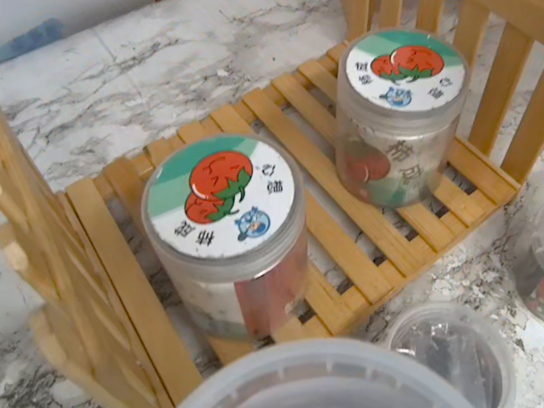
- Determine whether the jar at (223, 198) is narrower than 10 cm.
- Yep.
